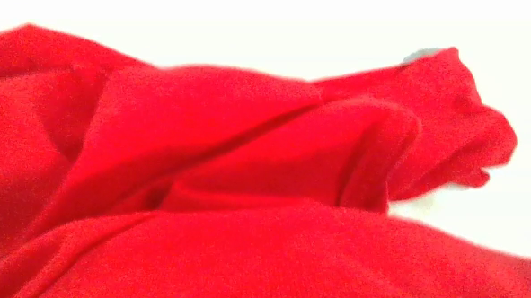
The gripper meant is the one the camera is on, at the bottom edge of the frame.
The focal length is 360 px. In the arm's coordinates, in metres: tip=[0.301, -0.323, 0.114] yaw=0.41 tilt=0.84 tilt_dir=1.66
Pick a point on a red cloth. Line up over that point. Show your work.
Red cloth: pixel (182, 221)
Where the gripper would land: (240, 294)
Offset right in the image: about -0.019 m
Offset up in the image: about 0.017 m
Image right, in the arm's axes = (cos(yaw), sin(yaw)) = (cos(0.41), sin(0.41)) = (0.917, 0.399)
Image up, in the arm's axes = (-sin(yaw), cos(yaw)) = (-0.399, 0.917)
Move = offset right * image right + offset up * image up = -0.019 * (0.917, 0.399) + 0.017 * (-0.399, 0.917) = (-0.024, 0.008) m
Target = tip + move = (0.301, -0.323) + (-0.024, 0.008) = (0.277, -0.315) m
Length of the move = sqrt((-0.024)^2 + 0.008^2) = 0.025 m
Lined up already (within 0.02 m)? 0.025 >= 0.02, so no
